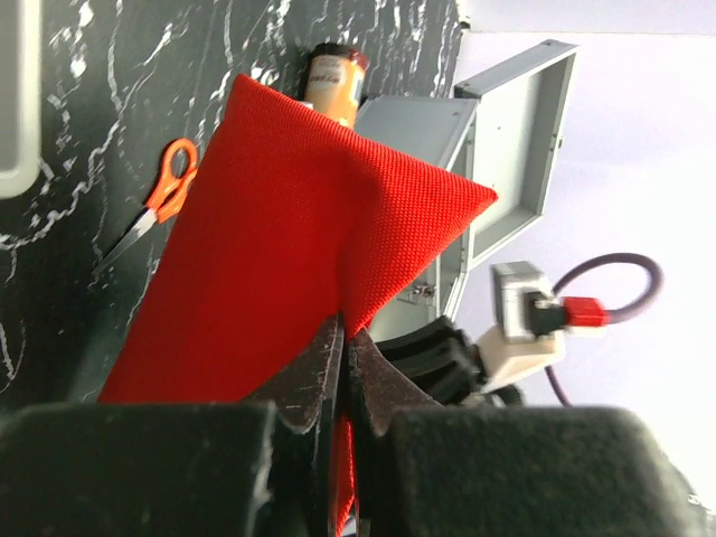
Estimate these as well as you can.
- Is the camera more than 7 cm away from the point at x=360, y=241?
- yes
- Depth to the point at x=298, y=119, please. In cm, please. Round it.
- about 16 cm
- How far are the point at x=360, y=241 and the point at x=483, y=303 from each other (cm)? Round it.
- about 70 cm
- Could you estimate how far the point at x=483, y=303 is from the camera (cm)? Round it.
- about 80 cm
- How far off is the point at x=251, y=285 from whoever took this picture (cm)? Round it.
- about 16 cm
